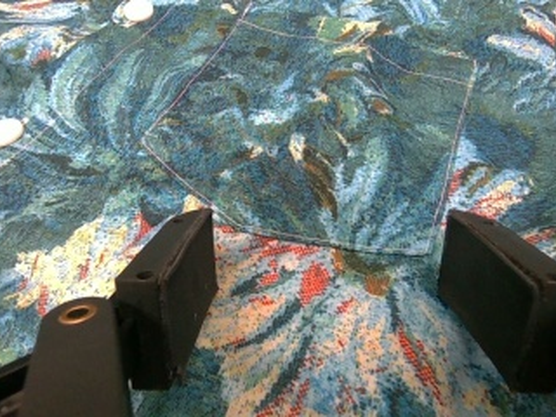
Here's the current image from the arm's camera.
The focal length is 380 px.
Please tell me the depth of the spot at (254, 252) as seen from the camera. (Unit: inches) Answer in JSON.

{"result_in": 5.0}

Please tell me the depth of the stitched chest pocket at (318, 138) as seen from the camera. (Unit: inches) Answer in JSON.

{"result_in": 6.4}

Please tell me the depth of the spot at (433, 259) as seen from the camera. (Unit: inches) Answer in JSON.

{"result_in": 4.6}

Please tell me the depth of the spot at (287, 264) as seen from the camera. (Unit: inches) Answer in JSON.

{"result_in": 4.8}

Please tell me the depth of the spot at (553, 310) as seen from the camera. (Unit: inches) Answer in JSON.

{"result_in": 2.6}

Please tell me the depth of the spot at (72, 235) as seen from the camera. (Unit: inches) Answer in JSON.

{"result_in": 5.9}

